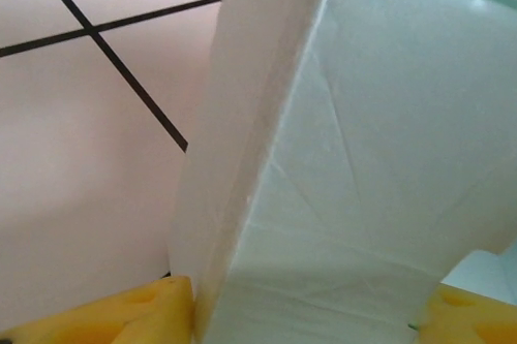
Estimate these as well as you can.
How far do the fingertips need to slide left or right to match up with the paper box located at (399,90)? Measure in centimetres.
1.4 centimetres to the right
